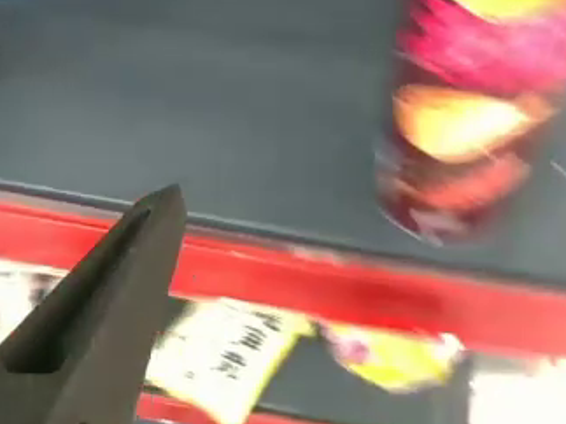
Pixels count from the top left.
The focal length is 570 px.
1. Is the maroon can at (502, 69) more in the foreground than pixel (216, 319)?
yes
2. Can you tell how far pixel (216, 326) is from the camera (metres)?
0.668 m.
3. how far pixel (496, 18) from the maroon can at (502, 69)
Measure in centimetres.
Roughly 1.9 cm in a straight line.
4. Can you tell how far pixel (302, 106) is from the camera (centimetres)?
It's roughly 32.3 cm from the lens.
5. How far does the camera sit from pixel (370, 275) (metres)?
The depth is 0.268 m.
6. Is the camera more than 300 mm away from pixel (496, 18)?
no
